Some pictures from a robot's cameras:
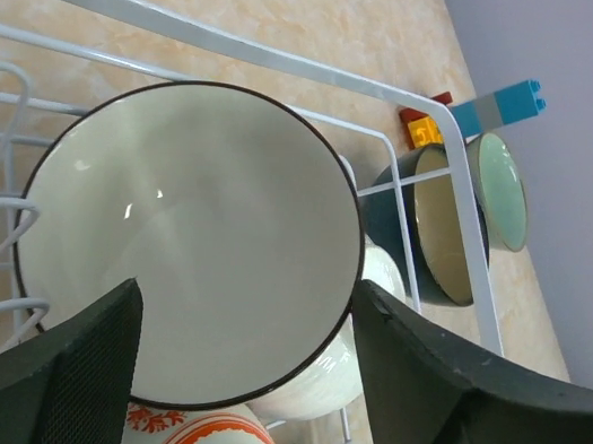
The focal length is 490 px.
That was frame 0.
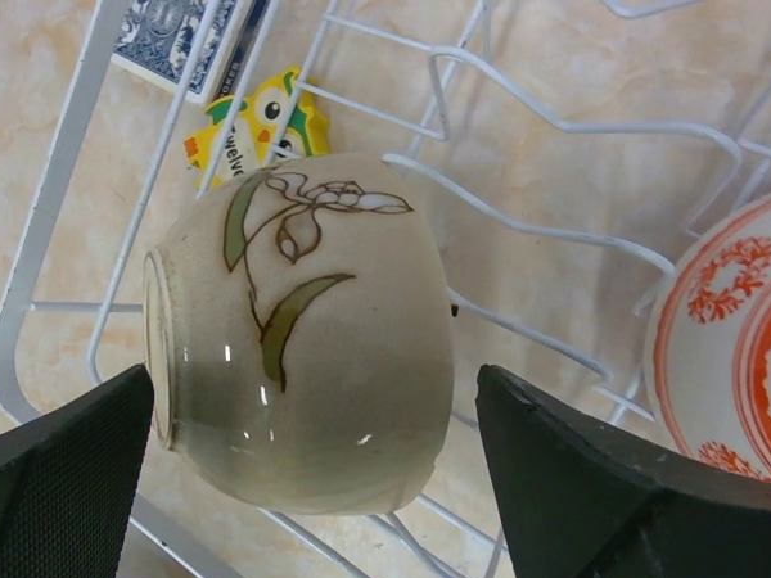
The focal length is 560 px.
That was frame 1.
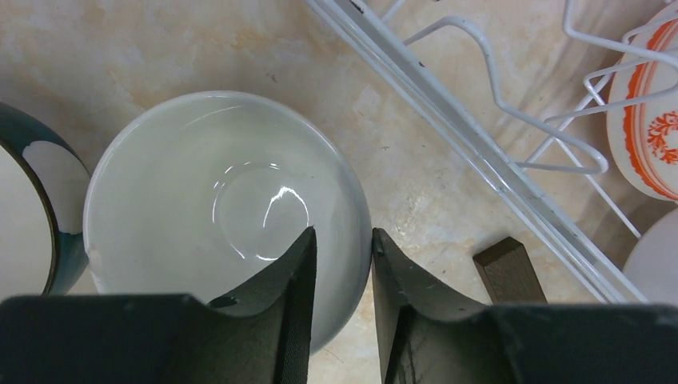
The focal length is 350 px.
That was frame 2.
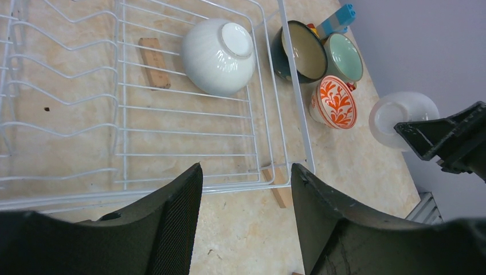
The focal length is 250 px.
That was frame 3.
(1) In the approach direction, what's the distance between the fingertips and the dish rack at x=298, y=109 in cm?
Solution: about 17.1 cm
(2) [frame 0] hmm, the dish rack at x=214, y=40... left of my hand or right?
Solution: left
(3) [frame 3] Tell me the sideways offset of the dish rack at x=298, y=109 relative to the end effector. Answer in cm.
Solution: 7.2 cm right
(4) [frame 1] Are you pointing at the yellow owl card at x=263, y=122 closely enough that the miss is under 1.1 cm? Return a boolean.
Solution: false
